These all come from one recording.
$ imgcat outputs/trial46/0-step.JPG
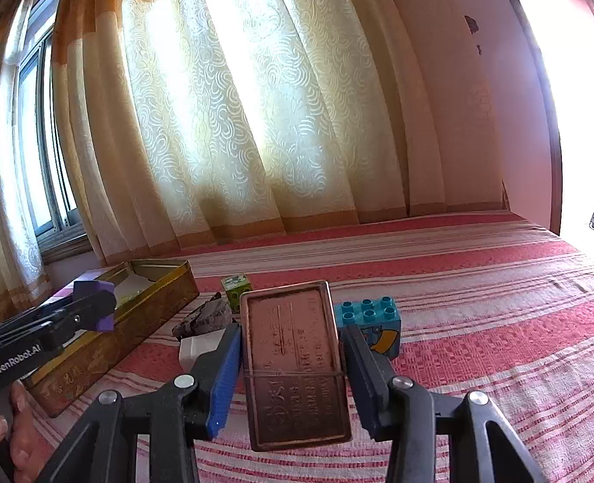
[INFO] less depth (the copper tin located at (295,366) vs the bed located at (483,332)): The copper tin
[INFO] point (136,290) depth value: 39.2 cm
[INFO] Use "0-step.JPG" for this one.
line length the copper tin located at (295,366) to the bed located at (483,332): 19.0 cm
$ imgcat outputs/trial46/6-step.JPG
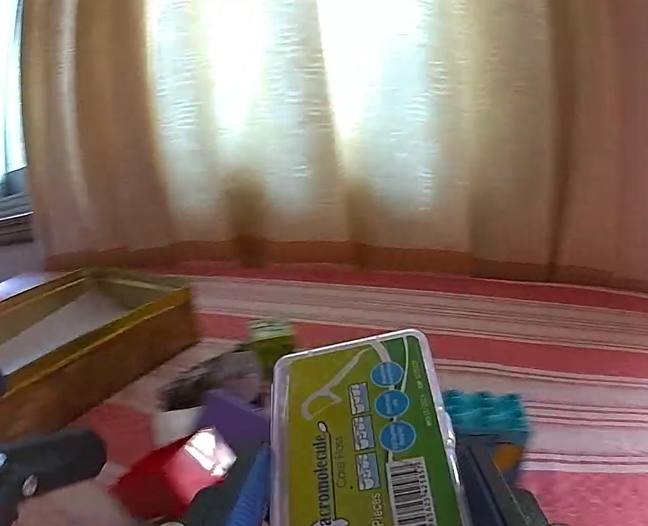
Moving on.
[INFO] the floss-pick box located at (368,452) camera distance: 10.1 cm
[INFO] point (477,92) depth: 47.5 cm
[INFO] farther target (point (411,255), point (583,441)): Point (411,255)
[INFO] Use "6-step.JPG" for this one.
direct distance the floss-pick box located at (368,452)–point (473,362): 24.1 cm
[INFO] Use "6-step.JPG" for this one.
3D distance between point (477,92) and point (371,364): 46.0 cm
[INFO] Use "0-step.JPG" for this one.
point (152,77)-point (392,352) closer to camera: Point (392,352)
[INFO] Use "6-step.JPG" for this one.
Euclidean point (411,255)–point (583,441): 35.1 cm
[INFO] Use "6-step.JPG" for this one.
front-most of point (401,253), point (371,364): Point (371,364)
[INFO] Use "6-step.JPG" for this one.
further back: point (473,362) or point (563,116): Point (563,116)
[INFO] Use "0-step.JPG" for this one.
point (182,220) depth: 55.7 cm
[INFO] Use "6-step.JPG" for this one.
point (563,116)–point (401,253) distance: 27.1 cm
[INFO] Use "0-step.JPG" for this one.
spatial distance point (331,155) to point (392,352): 38.5 cm
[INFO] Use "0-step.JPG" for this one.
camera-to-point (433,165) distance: 46.2 cm
